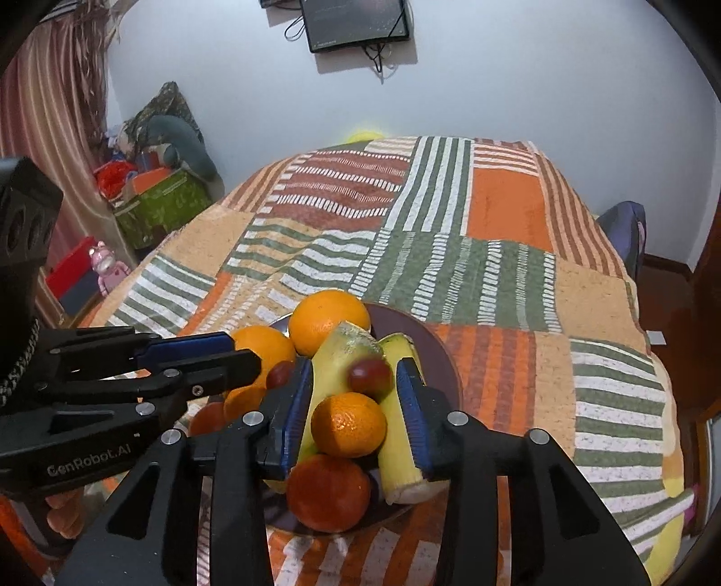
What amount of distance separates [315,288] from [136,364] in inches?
8.13

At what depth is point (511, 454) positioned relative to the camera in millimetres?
61

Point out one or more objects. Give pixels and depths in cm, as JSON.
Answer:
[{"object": "deep orange-red tangerine", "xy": [326, 491], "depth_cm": 11.2}, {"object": "green box", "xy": [162, 208], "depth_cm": 113.2}, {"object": "red grape", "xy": [370, 375], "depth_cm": 14.5}, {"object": "mandarin", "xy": [349, 424], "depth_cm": 12.3}]

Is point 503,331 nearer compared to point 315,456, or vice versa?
point 315,456

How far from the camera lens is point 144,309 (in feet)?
0.995

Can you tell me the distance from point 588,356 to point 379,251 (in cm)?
25.1

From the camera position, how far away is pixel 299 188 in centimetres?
40.2

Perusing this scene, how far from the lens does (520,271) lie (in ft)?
0.869

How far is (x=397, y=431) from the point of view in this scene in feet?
0.432

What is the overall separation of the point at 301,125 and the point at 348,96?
0.264 meters

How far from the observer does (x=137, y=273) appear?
326 mm

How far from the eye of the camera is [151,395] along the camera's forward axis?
75 millimetres

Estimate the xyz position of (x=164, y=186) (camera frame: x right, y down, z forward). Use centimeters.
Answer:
(-97.8, -58.5, 112.0)

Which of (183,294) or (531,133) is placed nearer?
(183,294)

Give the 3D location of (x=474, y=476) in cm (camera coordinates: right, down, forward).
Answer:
(3.0, 4.3, 5.3)

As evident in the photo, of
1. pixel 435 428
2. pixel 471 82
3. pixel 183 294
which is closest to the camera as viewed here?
pixel 435 428

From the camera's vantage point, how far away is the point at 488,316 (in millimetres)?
243

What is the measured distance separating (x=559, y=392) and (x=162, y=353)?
0.261 meters
